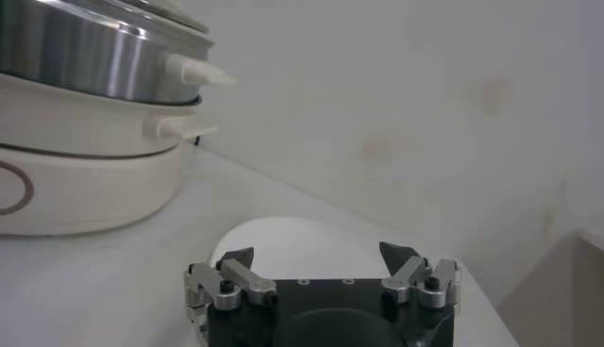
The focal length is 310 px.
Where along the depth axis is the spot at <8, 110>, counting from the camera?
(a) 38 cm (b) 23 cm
b
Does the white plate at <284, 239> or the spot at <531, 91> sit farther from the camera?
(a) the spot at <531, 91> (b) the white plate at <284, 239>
a
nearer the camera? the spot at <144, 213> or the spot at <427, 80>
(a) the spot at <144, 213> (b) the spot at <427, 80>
a
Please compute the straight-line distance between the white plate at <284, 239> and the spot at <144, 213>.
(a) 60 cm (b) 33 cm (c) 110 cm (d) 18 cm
d
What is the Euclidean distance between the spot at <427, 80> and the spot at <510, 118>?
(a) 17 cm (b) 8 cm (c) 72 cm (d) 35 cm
a
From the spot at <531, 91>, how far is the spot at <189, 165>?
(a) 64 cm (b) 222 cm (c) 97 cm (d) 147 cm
a
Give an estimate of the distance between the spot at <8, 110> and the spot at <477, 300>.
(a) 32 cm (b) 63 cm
b
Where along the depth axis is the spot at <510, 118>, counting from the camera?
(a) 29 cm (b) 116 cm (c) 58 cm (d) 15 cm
c
